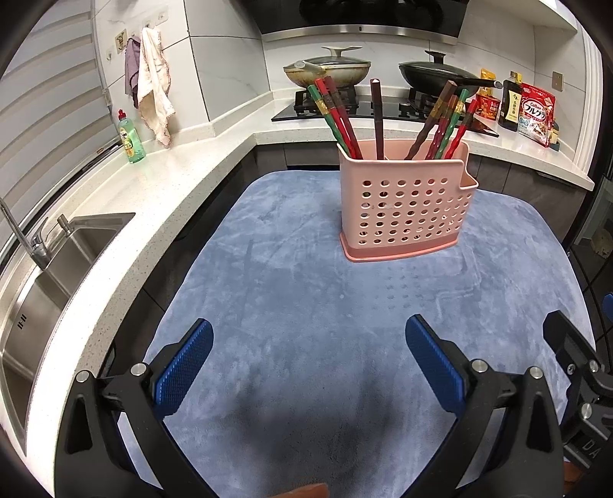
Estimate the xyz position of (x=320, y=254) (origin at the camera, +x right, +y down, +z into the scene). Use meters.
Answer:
(0.018, 0.009, 0.324)

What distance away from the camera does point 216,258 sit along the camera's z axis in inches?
13.41

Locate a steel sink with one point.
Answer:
[46, 284]

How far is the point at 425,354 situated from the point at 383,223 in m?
0.201

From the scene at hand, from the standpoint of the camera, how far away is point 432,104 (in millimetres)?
642

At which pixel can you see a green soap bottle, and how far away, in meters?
(130,138), 0.609 meters

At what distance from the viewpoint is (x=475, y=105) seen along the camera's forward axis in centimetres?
17.9

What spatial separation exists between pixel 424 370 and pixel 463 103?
0.294m

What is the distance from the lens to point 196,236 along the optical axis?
42.6cm

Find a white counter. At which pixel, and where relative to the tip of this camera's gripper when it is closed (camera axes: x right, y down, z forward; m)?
(153, 192), offset (-0.337, -0.159, 0.298)

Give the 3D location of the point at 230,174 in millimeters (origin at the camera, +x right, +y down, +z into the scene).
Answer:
(-184, -177, 527)

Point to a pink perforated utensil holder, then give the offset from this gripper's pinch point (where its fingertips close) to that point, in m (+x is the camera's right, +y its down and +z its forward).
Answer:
(406,203), offset (0.112, -0.085, 0.115)

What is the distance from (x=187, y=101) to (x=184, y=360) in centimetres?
75.6

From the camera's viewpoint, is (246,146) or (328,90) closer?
(328,90)

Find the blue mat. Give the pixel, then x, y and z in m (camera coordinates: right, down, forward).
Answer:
[291,291], at (-0.019, 0.053, 0.286)

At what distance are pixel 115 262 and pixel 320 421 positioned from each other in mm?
353

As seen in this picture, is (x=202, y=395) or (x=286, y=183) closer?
(x=202, y=395)

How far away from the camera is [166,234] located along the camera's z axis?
339mm

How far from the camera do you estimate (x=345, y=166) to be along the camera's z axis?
229 mm

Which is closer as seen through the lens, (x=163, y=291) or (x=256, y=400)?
(x=256, y=400)

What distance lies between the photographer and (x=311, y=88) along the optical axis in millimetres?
214

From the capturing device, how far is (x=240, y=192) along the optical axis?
1.939 feet
